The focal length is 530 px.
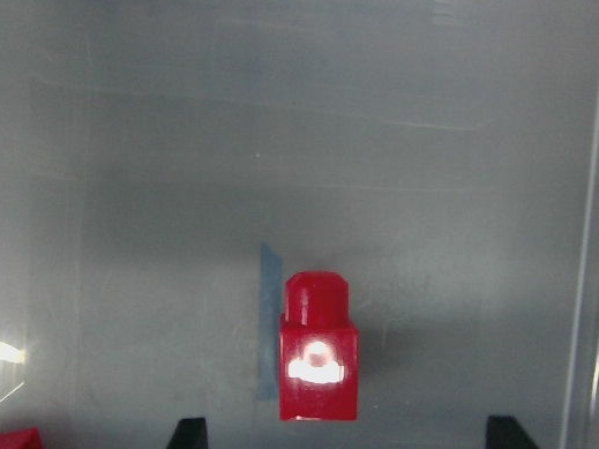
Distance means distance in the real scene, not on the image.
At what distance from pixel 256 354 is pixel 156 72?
133 millimetres

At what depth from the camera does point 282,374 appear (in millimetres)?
210

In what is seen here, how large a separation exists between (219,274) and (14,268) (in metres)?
0.090

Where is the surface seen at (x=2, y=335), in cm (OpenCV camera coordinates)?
(-13.2, 5.0, 24.0)

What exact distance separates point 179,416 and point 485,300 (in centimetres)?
15.2

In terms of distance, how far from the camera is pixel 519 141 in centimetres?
24.2

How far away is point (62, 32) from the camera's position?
0.757ft

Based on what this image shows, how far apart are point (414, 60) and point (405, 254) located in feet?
0.284

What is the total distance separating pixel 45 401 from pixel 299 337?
125mm

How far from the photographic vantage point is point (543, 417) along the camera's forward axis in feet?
0.828

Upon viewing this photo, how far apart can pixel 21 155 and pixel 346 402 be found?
17.4 centimetres

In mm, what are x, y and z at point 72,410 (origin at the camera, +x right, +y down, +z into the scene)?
(-103, 85, 243)

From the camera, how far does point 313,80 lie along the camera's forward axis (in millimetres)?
236

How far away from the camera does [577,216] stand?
0.805ft

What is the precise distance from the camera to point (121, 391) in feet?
0.799

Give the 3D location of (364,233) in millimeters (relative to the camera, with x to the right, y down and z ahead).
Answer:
(29, 4, 242)

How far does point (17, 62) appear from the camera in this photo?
0.758 feet

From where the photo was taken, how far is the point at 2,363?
0.788ft
